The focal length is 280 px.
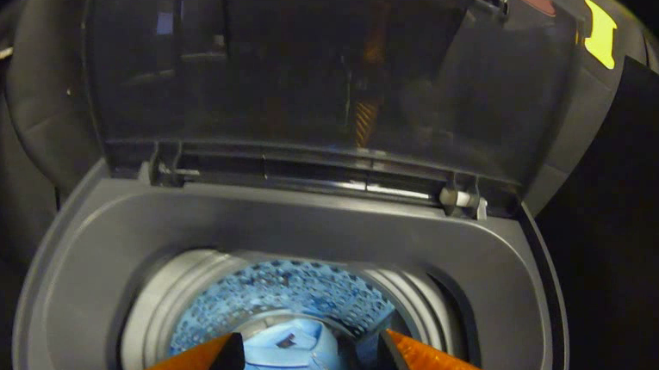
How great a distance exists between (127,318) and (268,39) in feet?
0.817

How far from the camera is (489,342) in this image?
0.510 feet

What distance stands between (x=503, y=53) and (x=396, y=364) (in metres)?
0.213

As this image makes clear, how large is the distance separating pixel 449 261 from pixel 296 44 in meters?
0.208

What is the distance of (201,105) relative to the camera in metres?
0.169

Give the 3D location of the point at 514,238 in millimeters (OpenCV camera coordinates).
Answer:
(145, 41, 182)

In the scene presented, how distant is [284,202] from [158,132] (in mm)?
113

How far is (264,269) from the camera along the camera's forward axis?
0.658 ft

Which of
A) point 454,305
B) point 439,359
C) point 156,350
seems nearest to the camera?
point 439,359

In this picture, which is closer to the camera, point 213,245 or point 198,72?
point 198,72

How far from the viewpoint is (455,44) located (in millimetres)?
140

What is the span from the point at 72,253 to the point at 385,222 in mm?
221

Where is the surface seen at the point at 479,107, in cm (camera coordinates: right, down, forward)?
(10.0, -6.3, 16.6)

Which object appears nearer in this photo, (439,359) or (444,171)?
(439,359)

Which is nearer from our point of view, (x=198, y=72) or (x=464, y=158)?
(x=198, y=72)

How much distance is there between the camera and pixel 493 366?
13.8 centimetres

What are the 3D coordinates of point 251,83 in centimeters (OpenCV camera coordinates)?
(-4.7, -7.5, 16.1)

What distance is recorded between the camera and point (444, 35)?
0.137 m

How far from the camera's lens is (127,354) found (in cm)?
13.3

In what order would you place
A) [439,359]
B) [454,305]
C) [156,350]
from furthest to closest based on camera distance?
[454,305] → [156,350] → [439,359]

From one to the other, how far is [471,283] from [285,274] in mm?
150

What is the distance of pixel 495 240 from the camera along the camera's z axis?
0.182 m

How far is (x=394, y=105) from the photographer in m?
0.170
